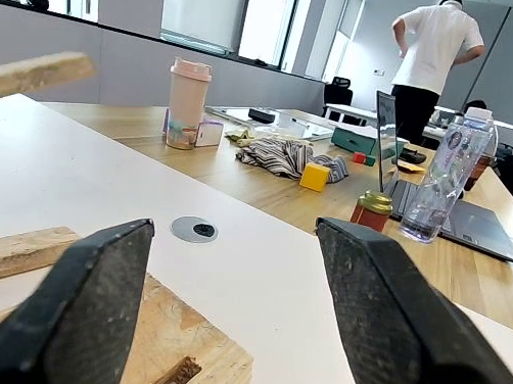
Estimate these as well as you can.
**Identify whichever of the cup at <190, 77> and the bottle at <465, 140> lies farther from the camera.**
Probably the cup.

